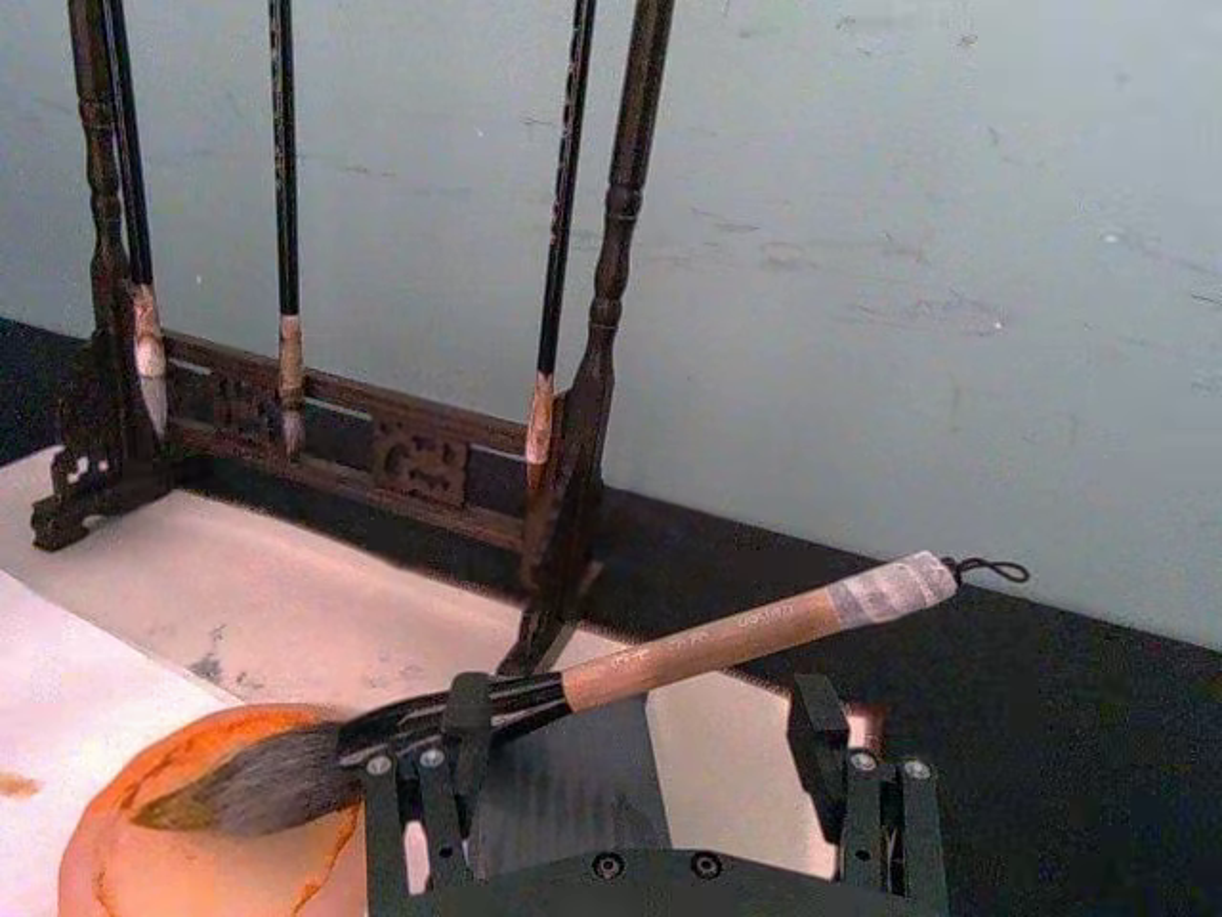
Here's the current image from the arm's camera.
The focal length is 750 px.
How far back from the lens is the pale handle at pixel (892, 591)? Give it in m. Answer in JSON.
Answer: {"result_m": 0.206}
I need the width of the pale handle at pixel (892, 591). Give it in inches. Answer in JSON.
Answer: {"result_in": 0.5}
